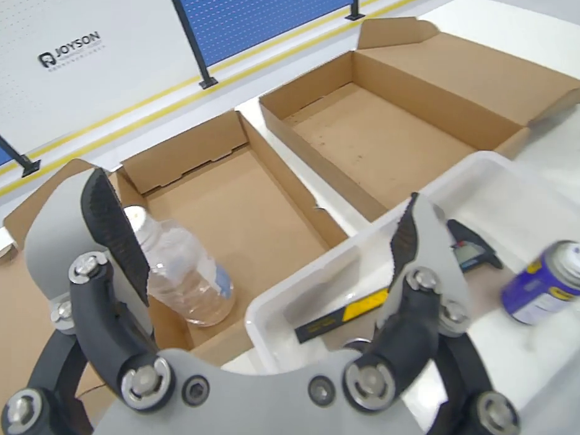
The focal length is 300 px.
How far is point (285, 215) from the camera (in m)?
0.419
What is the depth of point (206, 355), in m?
0.274
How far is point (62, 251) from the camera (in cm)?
8.8
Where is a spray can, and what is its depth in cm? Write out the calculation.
Pixel: (553, 279)
Edges: (539, 255), (568, 305)
Apparent size = √((568 − 539)² + (305 − 255)²) = 58 px
Real size ≈ 4.5 cm
Depth = focal length × real size ÷ apparent size = 300 × 4.5 ÷ 58 = 23.3 cm
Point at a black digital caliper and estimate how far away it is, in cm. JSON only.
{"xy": [470, 255], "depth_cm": 31.5}
